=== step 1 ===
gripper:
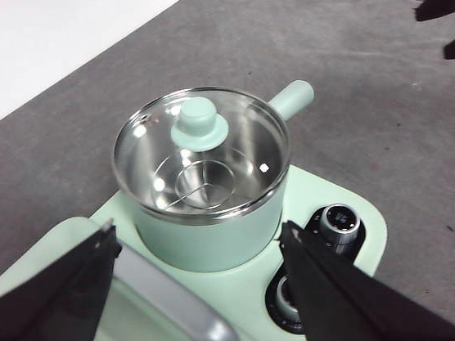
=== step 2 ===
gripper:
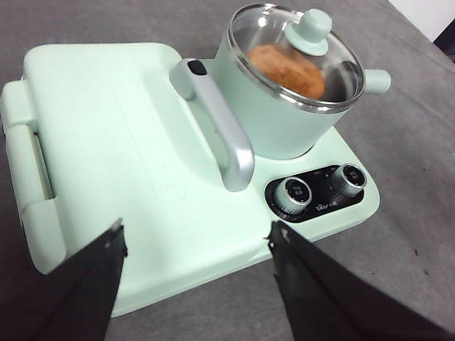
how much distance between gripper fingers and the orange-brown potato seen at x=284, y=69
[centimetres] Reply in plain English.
My estimate: 29.6 centimetres.
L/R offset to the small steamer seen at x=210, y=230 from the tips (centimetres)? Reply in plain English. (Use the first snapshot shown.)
About 0.7 centimetres right.
